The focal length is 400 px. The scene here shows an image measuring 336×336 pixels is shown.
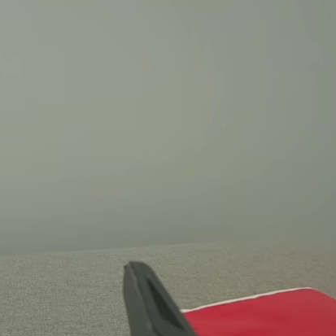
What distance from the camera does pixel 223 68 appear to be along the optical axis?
702 millimetres

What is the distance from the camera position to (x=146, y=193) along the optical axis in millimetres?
752

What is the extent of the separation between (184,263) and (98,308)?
131mm

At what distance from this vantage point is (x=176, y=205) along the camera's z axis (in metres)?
0.770

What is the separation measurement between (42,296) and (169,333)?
322 millimetres

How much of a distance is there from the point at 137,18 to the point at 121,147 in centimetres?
20.5

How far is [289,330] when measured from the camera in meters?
0.268

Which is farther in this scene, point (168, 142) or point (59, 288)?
point (168, 142)

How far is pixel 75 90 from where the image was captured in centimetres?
66.7

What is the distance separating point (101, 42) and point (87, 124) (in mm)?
132

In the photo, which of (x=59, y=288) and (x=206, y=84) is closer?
(x=59, y=288)

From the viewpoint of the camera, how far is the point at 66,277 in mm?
409

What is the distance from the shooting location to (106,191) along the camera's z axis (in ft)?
2.418

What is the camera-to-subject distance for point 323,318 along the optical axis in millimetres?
282

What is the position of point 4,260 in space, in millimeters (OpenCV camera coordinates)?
(-187, 109, 442)

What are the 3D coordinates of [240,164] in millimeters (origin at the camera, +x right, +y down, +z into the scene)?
(117, -4, 764)

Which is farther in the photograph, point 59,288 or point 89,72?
point 89,72

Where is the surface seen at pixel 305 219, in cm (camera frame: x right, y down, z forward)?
(23.7, 9.5, 82.3)

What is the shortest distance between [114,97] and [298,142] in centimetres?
31.5

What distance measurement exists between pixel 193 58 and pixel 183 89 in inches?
1.95

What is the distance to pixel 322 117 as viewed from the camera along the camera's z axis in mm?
759
